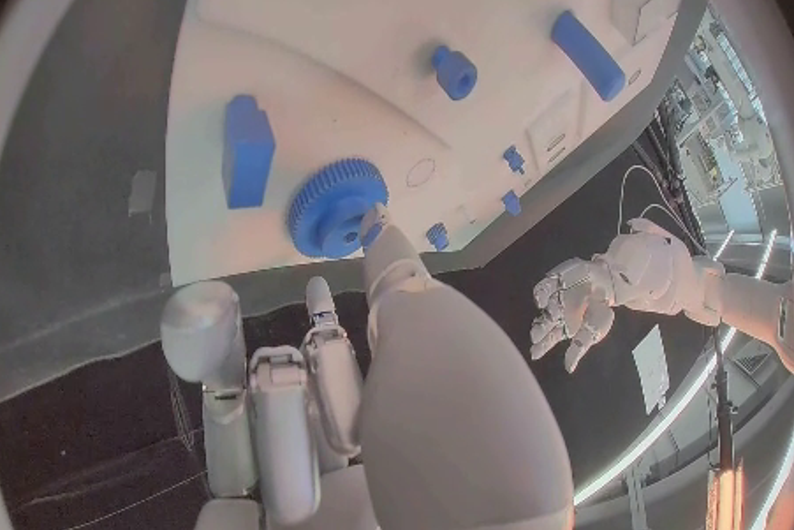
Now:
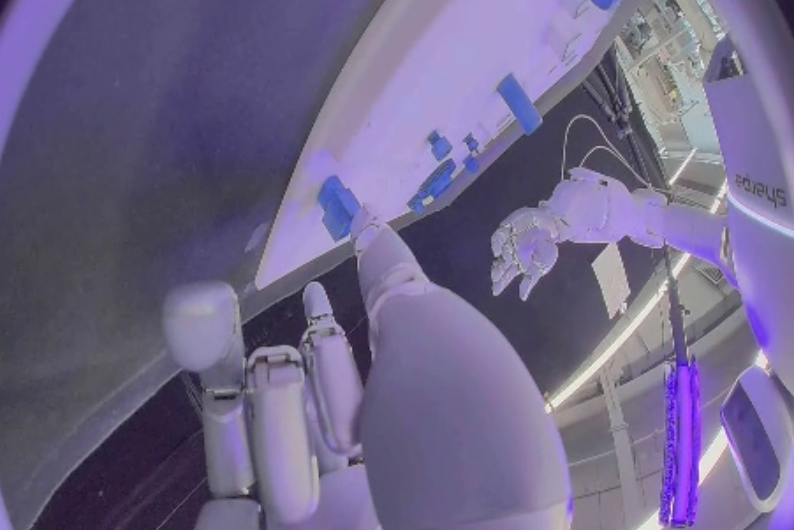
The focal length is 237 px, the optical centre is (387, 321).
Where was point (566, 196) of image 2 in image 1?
[626, 248]
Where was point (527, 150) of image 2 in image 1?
[573, 218]
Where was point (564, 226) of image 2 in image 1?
[623, 284]
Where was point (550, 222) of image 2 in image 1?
[605, 279]
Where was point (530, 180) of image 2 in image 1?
[575, 251]
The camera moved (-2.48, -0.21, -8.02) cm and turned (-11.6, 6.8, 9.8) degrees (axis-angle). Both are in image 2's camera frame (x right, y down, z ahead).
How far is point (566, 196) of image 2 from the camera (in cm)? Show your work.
Match in image 1: (626, 248)
Lens distortion: too large to triangulate
Estimated depth ~ 29.5 cm
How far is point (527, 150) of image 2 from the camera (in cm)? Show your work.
Match in image 1: (573, 218)
Lens distortion: too large to triangulate
Estimated depth ~ 72.4 cm
